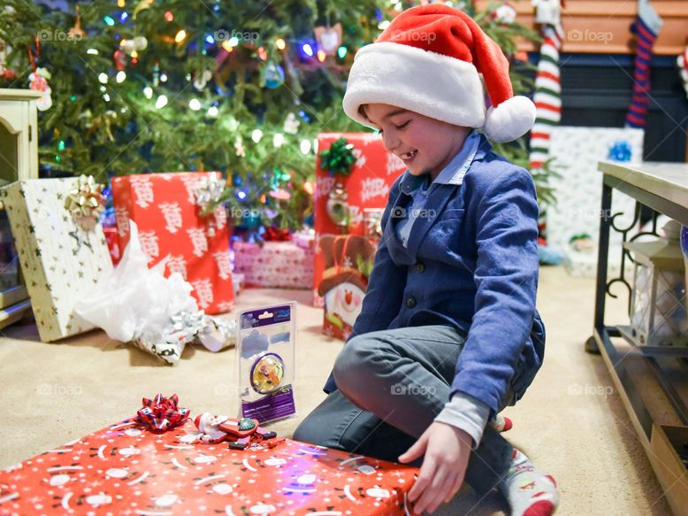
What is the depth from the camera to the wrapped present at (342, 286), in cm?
181.6
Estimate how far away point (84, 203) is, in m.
1.907
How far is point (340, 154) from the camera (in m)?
2.088
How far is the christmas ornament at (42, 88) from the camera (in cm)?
211.9
